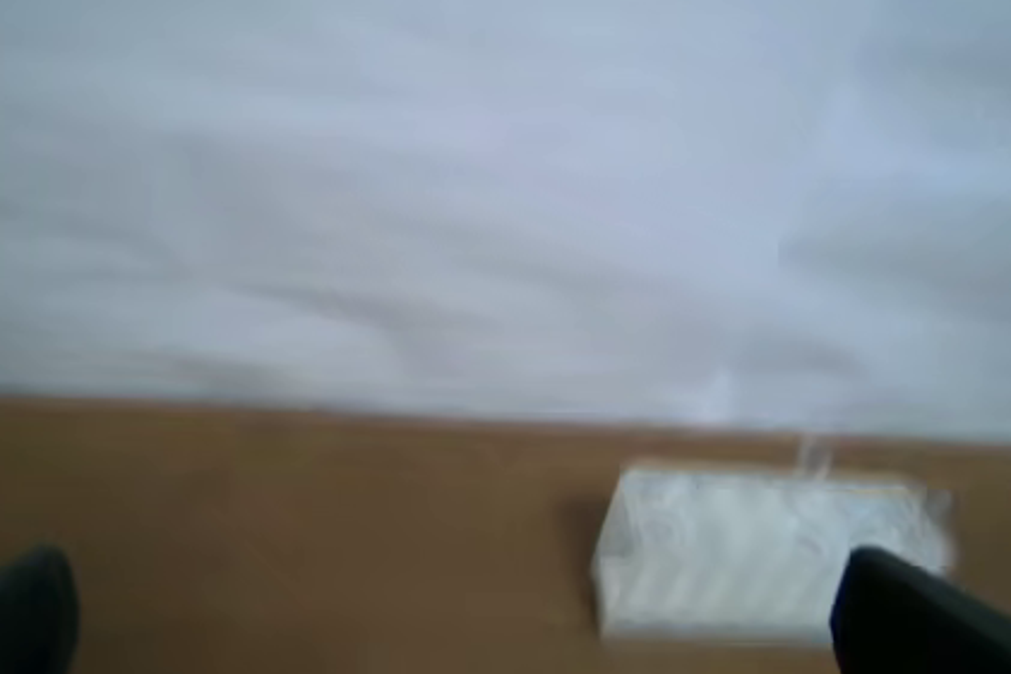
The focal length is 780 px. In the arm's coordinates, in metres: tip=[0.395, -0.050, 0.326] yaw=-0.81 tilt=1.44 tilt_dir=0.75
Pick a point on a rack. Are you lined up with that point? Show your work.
Rack: at (752, 555)
Spot straight below the gripper: below the picture
Error right in the picture ~ 0.183 m
Error up in the picture ~ 0.220 m
Picture right, in the arm's axes = (cos(yaw), sin(yaw)) = (cos(-0.81), sin(-0.81)) = (0.689, -0.724)
Picture up, in the arm's axes = (-sin(yaw), cos(yaw)) = (0.724, 0.689)
Move = error right * picture right + error up * picture up = 0.183 * (0.689, -0.724) + 0.220 * (0.724, 0.689) = (0.285, 0.019) m
Target = tip + move = (0.395, -0.050) + (0.285, 0.019) = (0.680, -0.031) m
Distance to move = sqrt(0.285**2 + 0.019**2) = 0.286 m
Lined up (within 0.02 m)? 0.286 >= 0.02, so no
